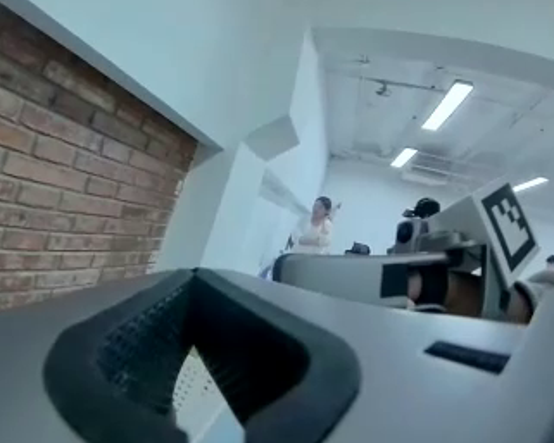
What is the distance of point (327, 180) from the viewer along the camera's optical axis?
5.905 m

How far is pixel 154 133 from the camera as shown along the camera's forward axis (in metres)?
0.768

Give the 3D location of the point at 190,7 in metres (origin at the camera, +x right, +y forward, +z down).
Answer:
(-0.207, 0.530, -0.588)

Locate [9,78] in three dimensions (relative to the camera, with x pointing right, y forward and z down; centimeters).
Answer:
(-51.1, 27.4, -25.2)

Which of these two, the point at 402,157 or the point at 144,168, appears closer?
the point at 144,168

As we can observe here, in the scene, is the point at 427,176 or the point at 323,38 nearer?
the point at 323,38

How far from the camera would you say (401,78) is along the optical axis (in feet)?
9.297

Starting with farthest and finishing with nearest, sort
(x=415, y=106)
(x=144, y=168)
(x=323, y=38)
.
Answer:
1. (x=415, y=106)
2. (x=323, y=38)
3. (x=144, y=168)

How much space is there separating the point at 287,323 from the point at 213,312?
1.32 inches

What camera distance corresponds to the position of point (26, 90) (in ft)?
1.052

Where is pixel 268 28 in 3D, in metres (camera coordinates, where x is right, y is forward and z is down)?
(0.013, 1.064, -0.930)

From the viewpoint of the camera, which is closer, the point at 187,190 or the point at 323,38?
the point at 187,190

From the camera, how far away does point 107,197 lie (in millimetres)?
672

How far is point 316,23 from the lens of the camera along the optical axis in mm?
1064

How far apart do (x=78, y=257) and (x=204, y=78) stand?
692 millimetres

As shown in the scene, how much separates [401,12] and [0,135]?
5.162 ft

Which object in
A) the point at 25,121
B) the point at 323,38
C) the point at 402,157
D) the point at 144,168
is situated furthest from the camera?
the point at 402,157

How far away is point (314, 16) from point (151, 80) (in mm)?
1016

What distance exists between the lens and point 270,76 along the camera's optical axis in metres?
0.985

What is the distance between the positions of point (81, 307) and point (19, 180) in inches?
23.47

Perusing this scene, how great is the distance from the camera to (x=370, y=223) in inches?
226.65

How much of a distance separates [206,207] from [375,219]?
5.256m

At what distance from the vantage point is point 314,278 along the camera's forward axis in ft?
0.496
